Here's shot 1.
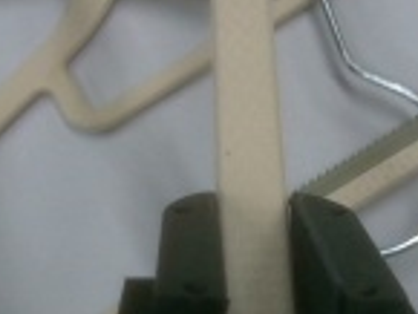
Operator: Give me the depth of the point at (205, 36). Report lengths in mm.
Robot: About 185 mm
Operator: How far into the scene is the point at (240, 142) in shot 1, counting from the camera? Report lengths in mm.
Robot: About 112 mm
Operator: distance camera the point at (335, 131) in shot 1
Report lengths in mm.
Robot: About 170 mm
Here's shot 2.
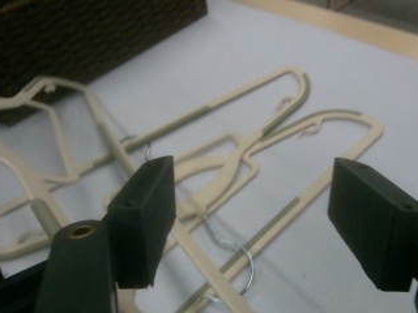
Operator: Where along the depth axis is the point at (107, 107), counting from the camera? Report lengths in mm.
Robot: About 390 mm
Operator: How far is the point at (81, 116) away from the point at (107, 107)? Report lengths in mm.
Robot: About 35 mm
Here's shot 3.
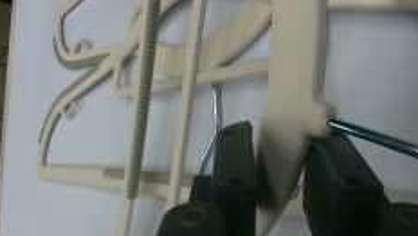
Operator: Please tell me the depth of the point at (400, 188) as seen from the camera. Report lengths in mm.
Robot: About 123 mm
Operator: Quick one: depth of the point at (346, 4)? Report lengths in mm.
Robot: About 148 mm
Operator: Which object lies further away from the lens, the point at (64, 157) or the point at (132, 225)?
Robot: The point at (64, 157)
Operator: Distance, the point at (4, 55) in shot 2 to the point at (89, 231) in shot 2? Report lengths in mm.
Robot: About 380 mm
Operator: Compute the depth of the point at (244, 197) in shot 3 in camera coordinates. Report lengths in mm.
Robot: About 75 mm
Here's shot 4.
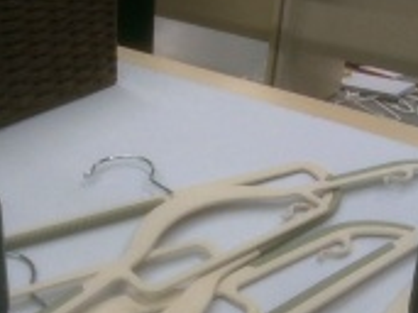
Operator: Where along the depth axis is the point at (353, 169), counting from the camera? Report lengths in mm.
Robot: About 425 mm
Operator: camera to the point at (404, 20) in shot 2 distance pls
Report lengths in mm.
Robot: About 1459 mm
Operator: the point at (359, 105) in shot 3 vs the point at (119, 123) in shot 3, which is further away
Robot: The point at (119, 123) in shot 3
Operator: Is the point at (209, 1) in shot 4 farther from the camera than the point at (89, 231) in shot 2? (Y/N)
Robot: Y
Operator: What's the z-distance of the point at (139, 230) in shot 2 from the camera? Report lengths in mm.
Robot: About 70 mm
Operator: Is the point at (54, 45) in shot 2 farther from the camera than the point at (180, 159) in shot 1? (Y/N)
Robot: Y
